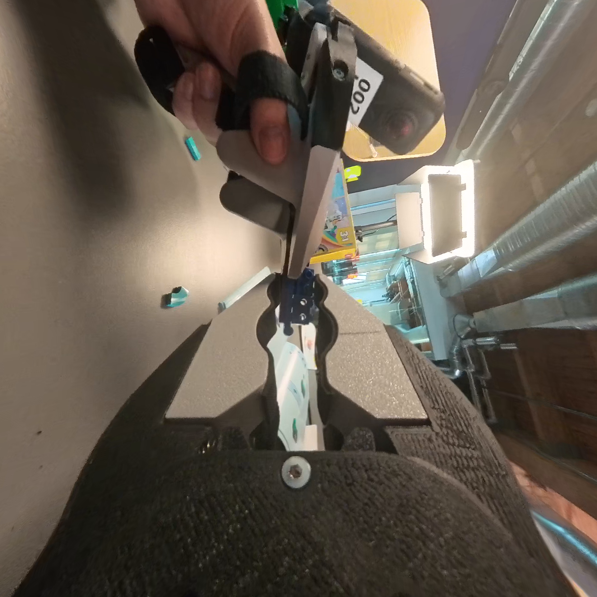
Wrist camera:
From this vantage point, how far off is the spot at 200,283? Answer in a sentence. Answer: The spot at 200,283 sits 19.0 cm from the camera.
From this vantage point, how far off is the spot at 545,21? Answer in a sentence. Answer: The spot at 545,21 sits 191.6 cm from the camera.
From this vantage point, how far off is the spot at 64,476? Answer in a sentence. Answer: The spot at 64,476 sits 8.8 cm from the camera.
From this vantage point, how far off is the spot at 186,405? Answer in a sentence. Answer: The spot at 186,405 sits 6.7 cm from the camera.
From this vantage point, how far off is the spot at 549,228? Answer in a sentence. Answer: The spot at 549,228 sits 220.0 cm from the camera.
From this vantage point, how far off is the spot at 500,376? Answer in a sentence. Answer: The spot at 500,376 sits 397.6 cm from the camera.
Tell me how far into the scene the spot at 20,303 sits, measured from the camera. Answer in a sentence. Answer: In camera coordinates, the spot at 20,303 has a depth of 8.3 cm.
